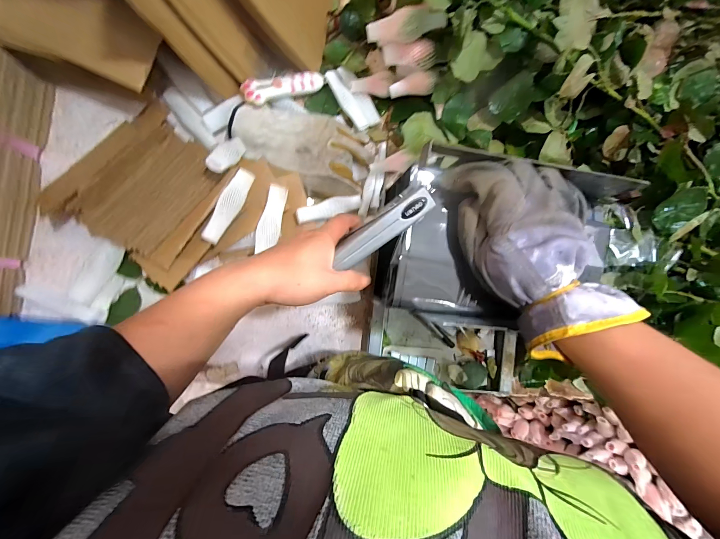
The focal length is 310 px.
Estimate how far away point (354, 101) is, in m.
0.417
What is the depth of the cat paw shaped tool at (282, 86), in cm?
41.3
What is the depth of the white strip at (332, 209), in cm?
40.3
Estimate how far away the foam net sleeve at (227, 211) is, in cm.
35.7
